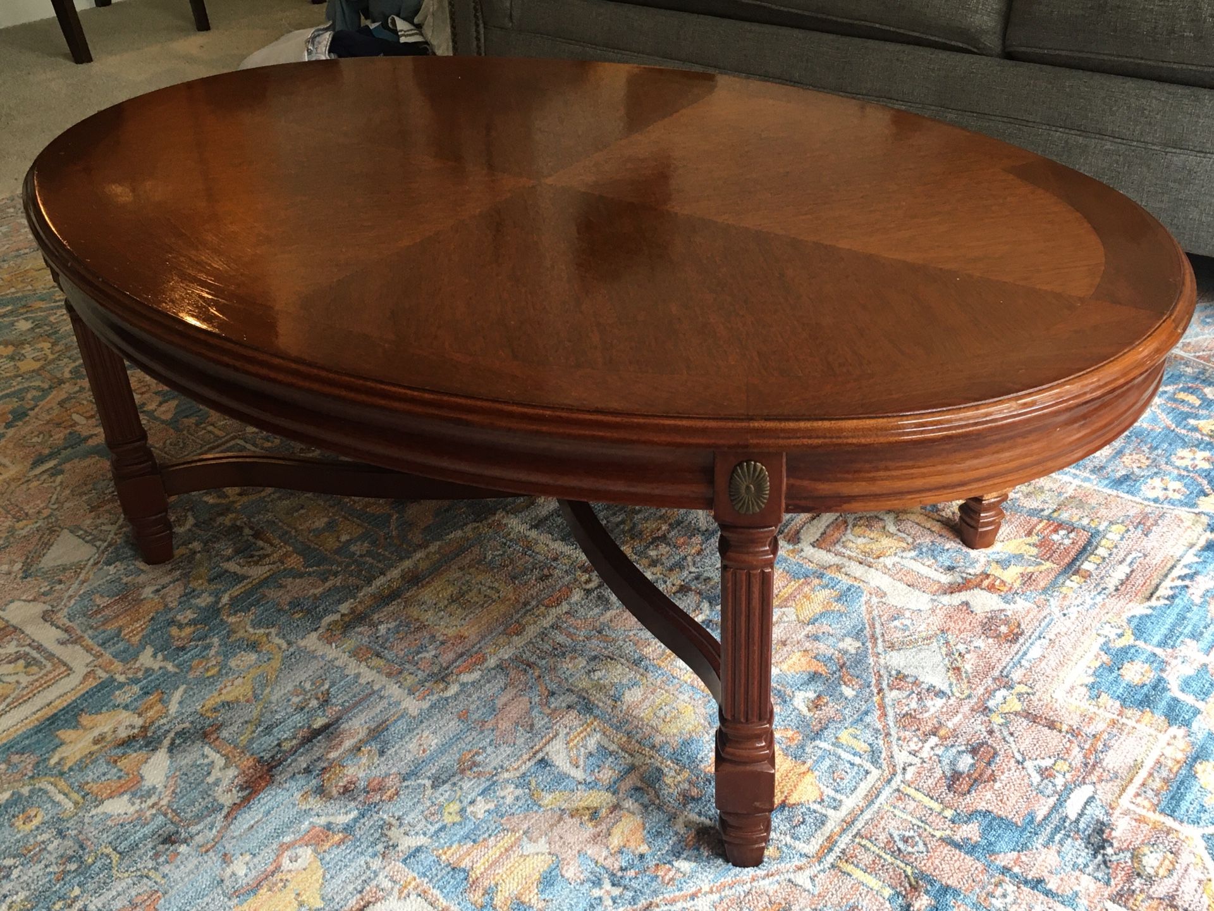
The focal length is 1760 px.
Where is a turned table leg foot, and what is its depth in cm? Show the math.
Pixel: (747, 650)
Edge pixels: (743, 865), (750, 457)
Apparent size = sqrt((750 - 743)^2 + (865 - 457)^2) = 408 px
Physical size: about 36.0 cm
Depth = focal length * physical size / apparent size = 1760 * 36.0 / 408 = 155.3 cm
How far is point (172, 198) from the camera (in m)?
1.799
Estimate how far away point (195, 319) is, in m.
1.548
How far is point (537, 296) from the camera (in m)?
1.591
